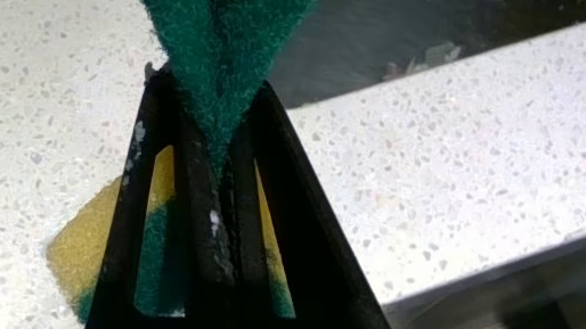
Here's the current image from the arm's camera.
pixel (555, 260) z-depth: 37.5 cm.
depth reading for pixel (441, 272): 34.2 cm.
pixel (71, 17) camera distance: 36.9 cm.
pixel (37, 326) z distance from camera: 30.6 cm.
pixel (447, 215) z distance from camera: 35.3 cm.
